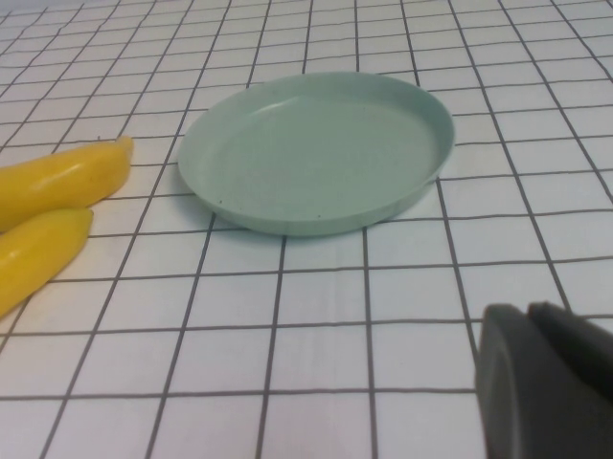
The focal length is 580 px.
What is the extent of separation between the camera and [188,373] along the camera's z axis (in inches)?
11.35

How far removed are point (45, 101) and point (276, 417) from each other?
438 millimetres

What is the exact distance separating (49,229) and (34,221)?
1.3 cm

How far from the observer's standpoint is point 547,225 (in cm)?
34.6

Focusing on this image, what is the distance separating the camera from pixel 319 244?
353 millimetres

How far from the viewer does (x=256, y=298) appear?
322mm

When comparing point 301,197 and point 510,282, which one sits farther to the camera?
point 301,197

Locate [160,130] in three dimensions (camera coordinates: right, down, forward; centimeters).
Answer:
(-12.1, -9.4, 48.9)

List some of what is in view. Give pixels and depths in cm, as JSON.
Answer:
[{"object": "green plate", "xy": [317, 154], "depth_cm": 42.3}]

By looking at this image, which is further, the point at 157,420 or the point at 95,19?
the point at 95,19

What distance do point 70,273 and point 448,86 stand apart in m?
0.337

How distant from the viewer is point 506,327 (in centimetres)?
10.6

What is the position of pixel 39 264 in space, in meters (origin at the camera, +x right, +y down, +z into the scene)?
(-0.151, 0.013, 0.333)

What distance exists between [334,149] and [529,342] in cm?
33.5

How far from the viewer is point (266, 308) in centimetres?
31.6

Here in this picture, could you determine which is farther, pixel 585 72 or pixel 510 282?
pixel 585 72

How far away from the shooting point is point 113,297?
33.4 cm

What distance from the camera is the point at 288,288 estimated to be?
32.7 cm
